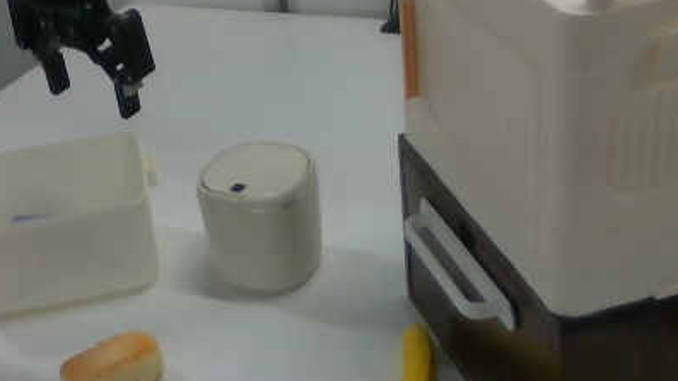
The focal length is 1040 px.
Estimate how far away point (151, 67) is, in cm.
91.0
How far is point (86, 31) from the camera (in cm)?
90.3
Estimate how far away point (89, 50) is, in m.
0.906
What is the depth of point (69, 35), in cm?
90.7
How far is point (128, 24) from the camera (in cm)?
88.0
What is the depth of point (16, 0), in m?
0.937
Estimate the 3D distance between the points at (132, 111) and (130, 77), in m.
0.046
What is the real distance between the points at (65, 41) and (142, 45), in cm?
8.0
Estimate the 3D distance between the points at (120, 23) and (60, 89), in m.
0.146
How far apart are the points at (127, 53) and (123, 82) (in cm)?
3.8
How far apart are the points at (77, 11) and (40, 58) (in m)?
0.092
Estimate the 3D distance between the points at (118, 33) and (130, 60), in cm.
2.6
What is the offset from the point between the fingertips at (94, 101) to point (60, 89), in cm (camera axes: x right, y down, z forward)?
-3.6, -1.4, 2.0
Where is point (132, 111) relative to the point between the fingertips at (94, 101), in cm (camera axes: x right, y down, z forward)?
4.0, 1.4, -3.8
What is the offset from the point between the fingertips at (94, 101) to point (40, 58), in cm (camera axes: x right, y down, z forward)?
-5.0, -3.9, -0.8
